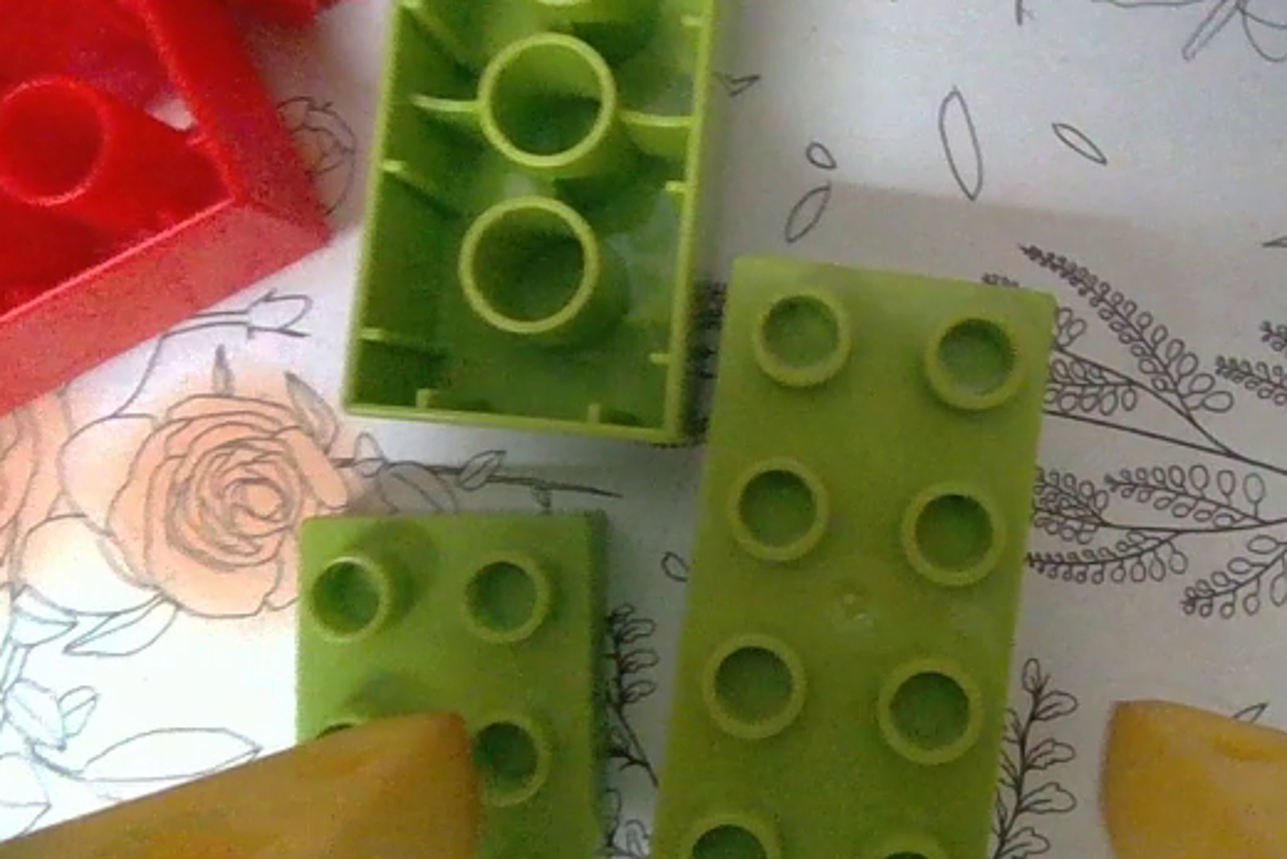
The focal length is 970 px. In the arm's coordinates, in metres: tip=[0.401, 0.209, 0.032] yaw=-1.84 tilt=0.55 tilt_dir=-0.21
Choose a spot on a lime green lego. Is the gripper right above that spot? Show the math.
Lime green lego: pixel (827, 783)
Spot straight below the gripper: (789, 756)
Offset right in the picture ≈ 0.003 m
Offset up in the picture ≈ -0.001 m
Picture right, in the arm's axes = (cos(yaw), sin(yaw)) = (cos(-1.84), sin(-1.84)) = (-0.266, -0.964)
Picture up, in the arm's axes = (-sin(yaw), cos(yaw)) = (0.964, -0.266)
Move = offset right × picture right + offset up × picture up = 0.003 × (-0.266, -0.964) + (-0.001) × (0.964, -0.266) = (-0.002, -0.003) m
Target = tip + move = (0.401, 0.209) + (-0.002, -0.003) = (0.399, 0.206) m
Length of the move = √((-0.002)² + (-0.003)²) = 0.004 m
Lined up (within 0.02 m)? 0.004 < 0.02, so yes
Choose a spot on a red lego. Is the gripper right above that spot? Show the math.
Red lego: pixel (144, 189)
Spot straight below the gripper: (789, 756)
Offset right in the picture ≈ -0.064 m
Offset up in the picture ≈ 0.057 m
Picture right, in the arm's axes = (cos(yaw), sin(yaw)) = (cos(-1.84), sin(-1.84)) = (-0.266, -0.964)
Picture up, in the arm's axes = (-sin(yaw), cos(yaw)) = (0.964, -0.266)
Move = offset right × picture right + offset up × picture up = -0.064 × (-0.266, -0.964) + 0.057 × (0.964, -0.266) = (0.072, 0.047) m
Target = tip + move = (0.401, 0.209) + (0.072, 0.047) = (0.473, 0.256) m
Length of the move = √(0.072² + 0.047²) = 0.086 m
Lined up (within 0.02 m)? 0.086 ≥ 0.02, so no
